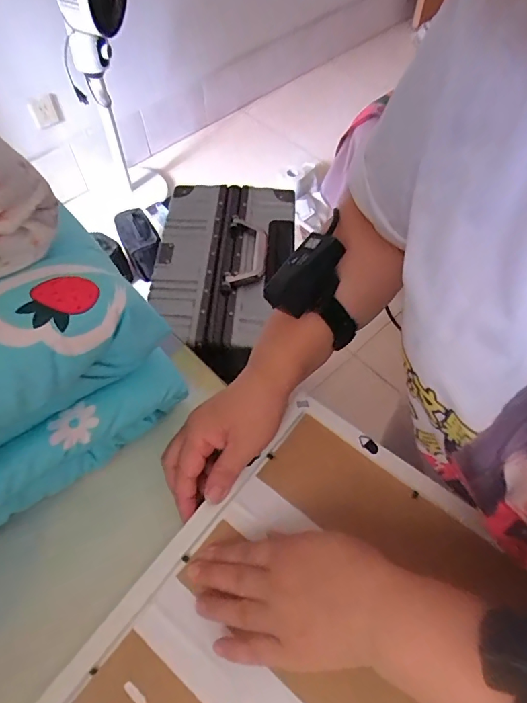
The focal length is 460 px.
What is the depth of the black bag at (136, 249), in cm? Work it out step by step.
Edges: (117, 214), (151, 280)
Physical size ≈ 23.8 cm
Apparent size = √((151 - 117)² + (280 - 214)²) = 74 px
Distance = focal length × physical size / apparent size = 460 × 23.8 / 74 = 147.9 cm
